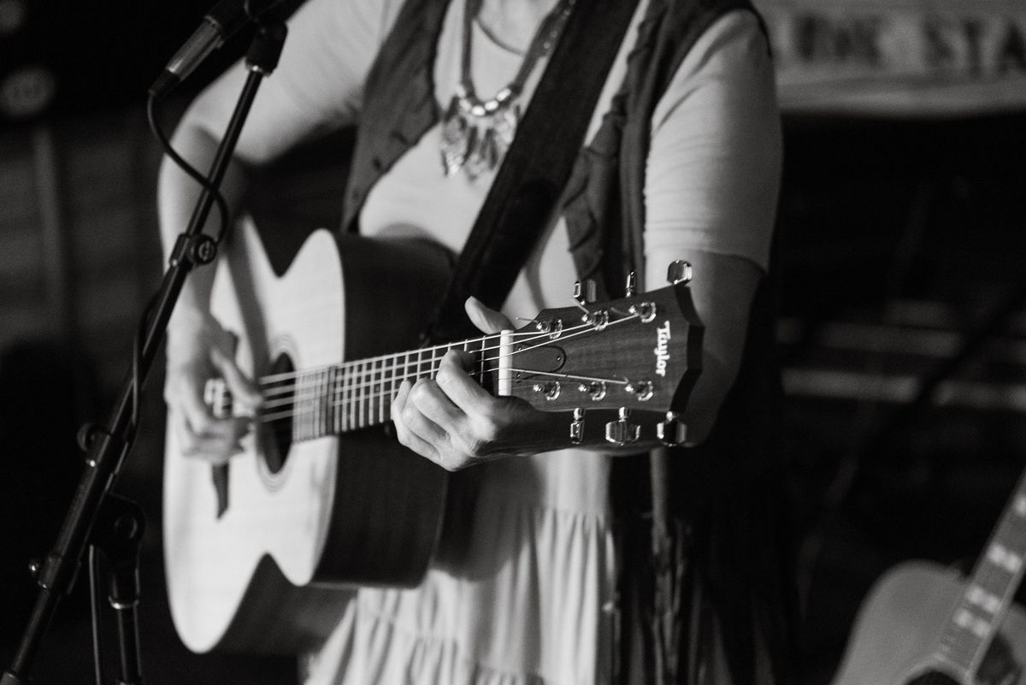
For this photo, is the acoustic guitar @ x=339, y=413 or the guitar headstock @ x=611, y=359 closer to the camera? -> the guitar headstock
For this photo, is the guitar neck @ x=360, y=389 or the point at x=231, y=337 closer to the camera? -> the guitar neck @ x=360, y=389
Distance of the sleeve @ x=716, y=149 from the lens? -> 1.45 meters
